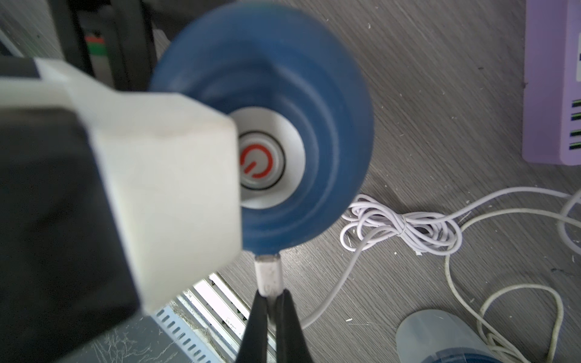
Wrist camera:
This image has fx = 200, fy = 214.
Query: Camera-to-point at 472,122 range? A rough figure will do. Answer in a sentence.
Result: The distance between the lens and the point at 472,122 is 194 mm.
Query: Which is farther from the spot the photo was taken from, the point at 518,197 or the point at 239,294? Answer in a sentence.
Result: Of the point at 518,197 and the point at 239,294, the one farther from the camera is the point at 239,294.
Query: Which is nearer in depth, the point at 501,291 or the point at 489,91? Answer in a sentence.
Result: Comparing the point at 501,291 and the point at 489,91, the smaller distance from the camera belongs to the point at 489,91.
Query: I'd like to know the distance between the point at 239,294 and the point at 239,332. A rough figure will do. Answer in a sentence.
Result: Going straight from the point at 239,294 to the point at 239,332 covers 55 mm.
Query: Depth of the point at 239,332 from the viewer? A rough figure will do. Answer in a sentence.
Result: The point at 239,332 sits 283 mm from the camera.
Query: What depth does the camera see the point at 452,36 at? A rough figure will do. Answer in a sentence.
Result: From where the picture was taken, the point at 452,36 is about 184 mm away.
